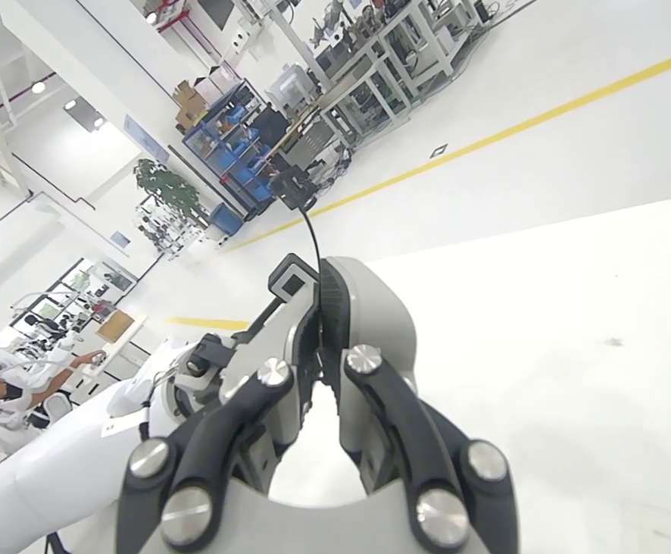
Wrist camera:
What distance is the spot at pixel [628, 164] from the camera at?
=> ~137.1 cm
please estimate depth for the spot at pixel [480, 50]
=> ~353.7 cm
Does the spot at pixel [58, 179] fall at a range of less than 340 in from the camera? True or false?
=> True
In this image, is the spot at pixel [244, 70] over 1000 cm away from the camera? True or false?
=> False
